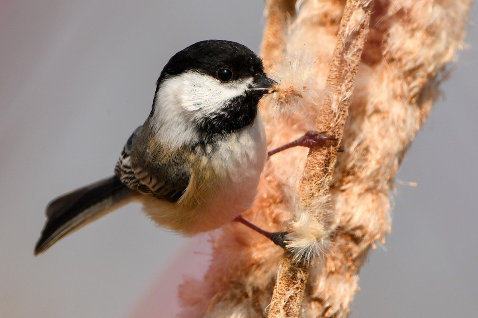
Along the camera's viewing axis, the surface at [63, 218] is 273 mm out.
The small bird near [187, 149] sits 233 mm from the camera.
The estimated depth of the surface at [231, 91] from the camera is 224 mm.
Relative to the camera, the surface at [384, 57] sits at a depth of 210 mm.
